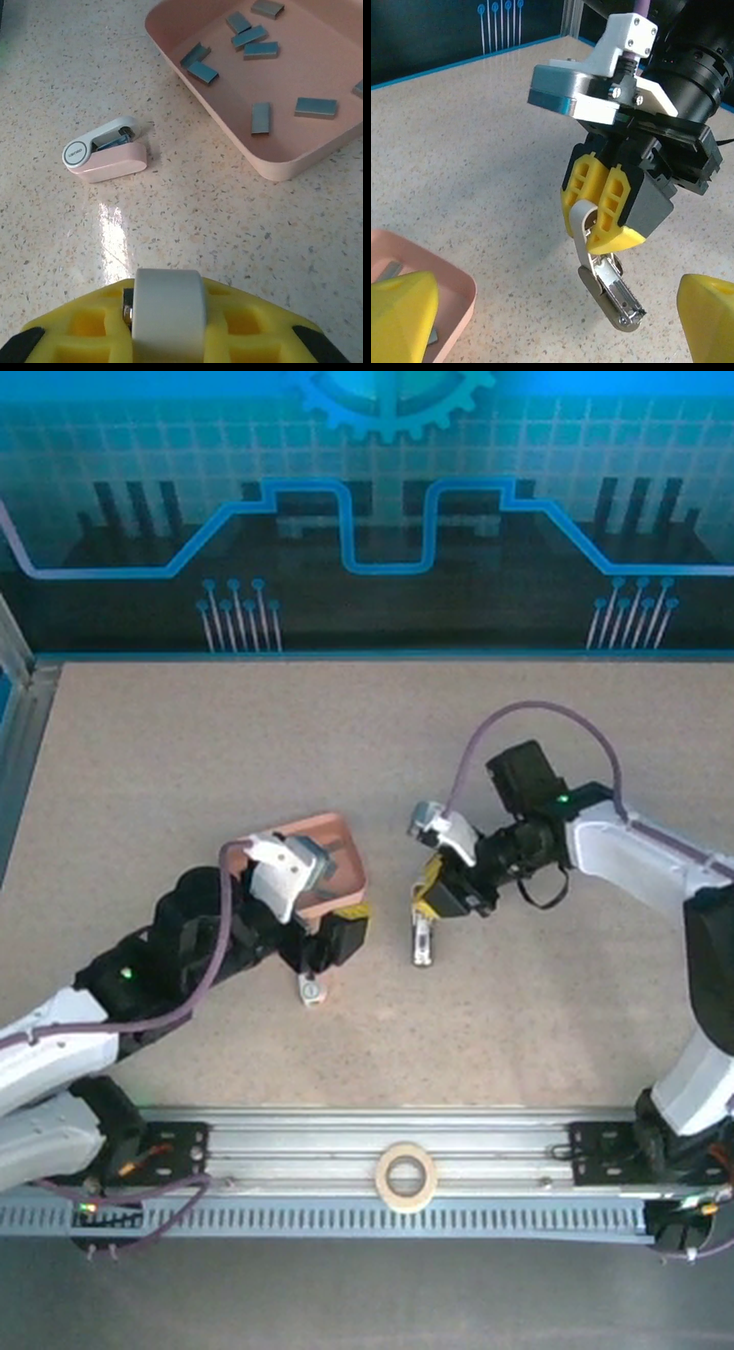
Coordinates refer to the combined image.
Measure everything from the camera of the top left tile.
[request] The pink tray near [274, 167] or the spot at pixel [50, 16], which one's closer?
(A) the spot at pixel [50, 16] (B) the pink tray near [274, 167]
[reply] B
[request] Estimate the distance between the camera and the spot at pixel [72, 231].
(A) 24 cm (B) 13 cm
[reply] A
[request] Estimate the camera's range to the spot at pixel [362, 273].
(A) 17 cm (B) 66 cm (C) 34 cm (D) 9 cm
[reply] A
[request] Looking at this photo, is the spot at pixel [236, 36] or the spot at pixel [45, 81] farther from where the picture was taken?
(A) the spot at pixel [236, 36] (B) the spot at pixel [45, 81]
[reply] B
